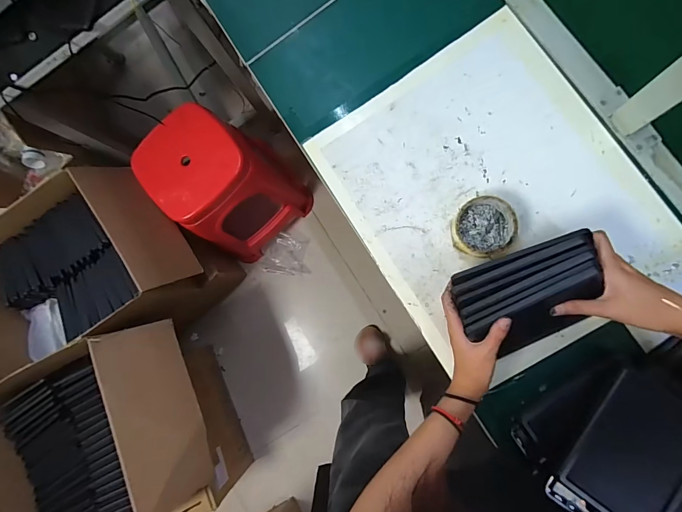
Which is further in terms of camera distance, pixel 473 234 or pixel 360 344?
pixel 360 344

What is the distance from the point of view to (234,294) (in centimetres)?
135.6

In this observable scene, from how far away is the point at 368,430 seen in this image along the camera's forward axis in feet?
2.439

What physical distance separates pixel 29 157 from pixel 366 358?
116.0cm

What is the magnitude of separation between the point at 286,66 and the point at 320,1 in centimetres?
13.7

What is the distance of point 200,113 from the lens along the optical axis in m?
0.954

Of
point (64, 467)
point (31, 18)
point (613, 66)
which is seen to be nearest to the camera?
point (31, 18)

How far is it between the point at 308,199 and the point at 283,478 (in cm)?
104.2

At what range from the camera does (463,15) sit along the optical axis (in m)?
0.601

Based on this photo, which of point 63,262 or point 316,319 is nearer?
point 63,262

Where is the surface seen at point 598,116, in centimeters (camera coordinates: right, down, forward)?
(38.6, -20.8, 53.9)

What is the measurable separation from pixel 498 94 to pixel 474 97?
0.121 feet

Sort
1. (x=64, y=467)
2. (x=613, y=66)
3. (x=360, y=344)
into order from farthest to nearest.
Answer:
1. (x=360, y=344)
2. (x=64, y=467)
3. (x=613, y=66)

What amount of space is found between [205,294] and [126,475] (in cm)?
54.8

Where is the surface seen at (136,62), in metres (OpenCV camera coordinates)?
(-0.864, -0.818, 1.525)

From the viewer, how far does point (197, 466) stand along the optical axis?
35.17 inches

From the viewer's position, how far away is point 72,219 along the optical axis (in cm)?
96.8

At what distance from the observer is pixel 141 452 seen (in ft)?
2.646

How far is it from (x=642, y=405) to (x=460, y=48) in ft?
1.824

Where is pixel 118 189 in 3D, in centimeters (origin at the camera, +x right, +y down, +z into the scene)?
(-56.9, -16.8, 92.0)

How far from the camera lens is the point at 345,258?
53.67 inches

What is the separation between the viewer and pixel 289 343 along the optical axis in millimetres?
1385

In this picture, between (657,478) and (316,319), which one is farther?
(316,319)
